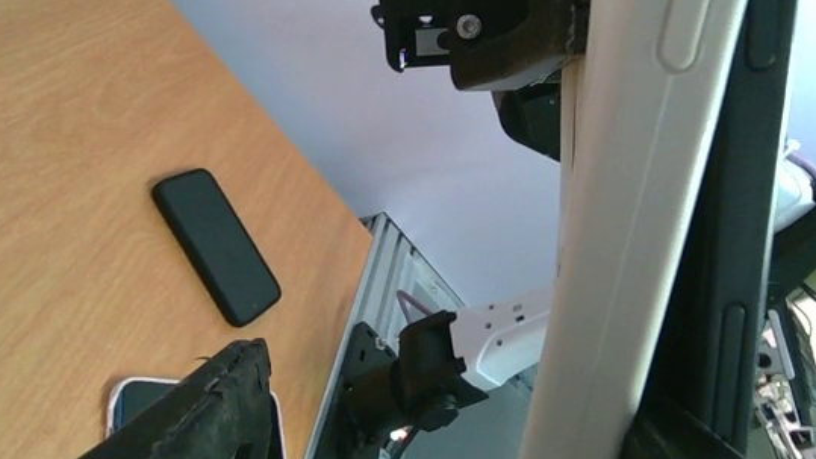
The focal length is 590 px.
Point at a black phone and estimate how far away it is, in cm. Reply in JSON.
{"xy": [196, 209], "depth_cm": 53.9}
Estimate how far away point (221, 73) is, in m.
0.701
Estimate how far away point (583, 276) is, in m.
0.063
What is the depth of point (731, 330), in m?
0.066
